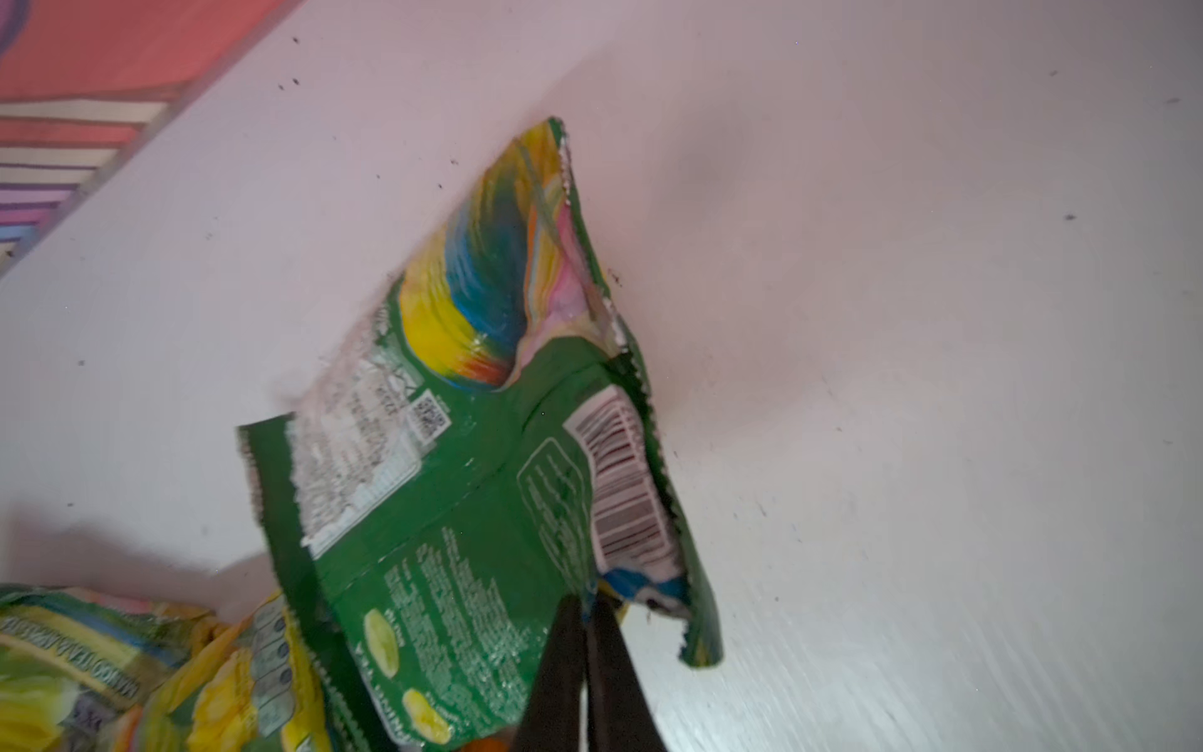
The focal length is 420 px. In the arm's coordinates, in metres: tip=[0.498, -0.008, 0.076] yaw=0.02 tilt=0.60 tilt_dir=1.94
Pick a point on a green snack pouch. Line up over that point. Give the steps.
Green snack pouch: at (461, 484)
Where the gripper would land: (619, 545)
Error right in the image ≈ -0.045 m
Error up in the image ≈ 0.022 m
Image right, in the arm's axes = (cos(yaw), sin(yaw)) = (cos(0.02), sin(0.02)) = (1.000, 0.020)
Image up, in the arm's axes = (-sin(yaw), cos(yaw)) = (-0.020, 1.000)
Move = error right · image right + error up · image up = -0.045 · (1.000, 0.020) + 0.022 · (-0.020, 1.000) = (-0.045, 0.021) m
New position = tip + move = (0.498, -0.008) + (-0.045, 0.021) = (0.453, 0.013) m
Length of the move = √((-0.045)² + 0.021²) = 0.050 m
Lined up before moving (within 0.02 m)? 0.050 ≥ 0.02, so no
